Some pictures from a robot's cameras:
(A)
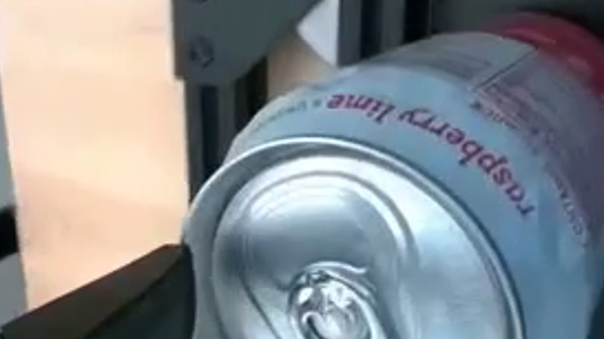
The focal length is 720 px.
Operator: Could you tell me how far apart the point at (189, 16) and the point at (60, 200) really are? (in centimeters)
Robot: 12.5 centimeters.
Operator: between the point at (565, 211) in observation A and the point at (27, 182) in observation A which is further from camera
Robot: The point at (27, 182) in observation A.
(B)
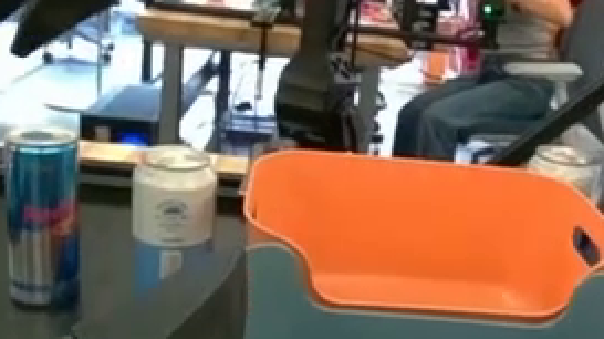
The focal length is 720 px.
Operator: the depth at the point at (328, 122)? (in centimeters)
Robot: 75.3 centimeters.
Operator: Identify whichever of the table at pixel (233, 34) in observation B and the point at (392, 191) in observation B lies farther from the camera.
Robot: The table at pixel (233, 34) in observation B.
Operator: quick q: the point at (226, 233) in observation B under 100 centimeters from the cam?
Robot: Yep.
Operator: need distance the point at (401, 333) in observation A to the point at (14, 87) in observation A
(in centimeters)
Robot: 24.7 centimeters.
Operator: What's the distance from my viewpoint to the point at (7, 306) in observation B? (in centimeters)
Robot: 59.1 centimeters.
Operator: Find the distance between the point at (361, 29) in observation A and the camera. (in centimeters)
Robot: 19.9 centimeters.
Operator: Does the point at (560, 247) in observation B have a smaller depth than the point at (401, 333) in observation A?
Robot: Nope.
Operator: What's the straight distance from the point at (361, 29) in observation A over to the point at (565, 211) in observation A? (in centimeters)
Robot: 11.1 centimeters.
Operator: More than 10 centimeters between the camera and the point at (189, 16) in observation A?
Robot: Yep.
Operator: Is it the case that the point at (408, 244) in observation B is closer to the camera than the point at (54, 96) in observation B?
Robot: Yep.
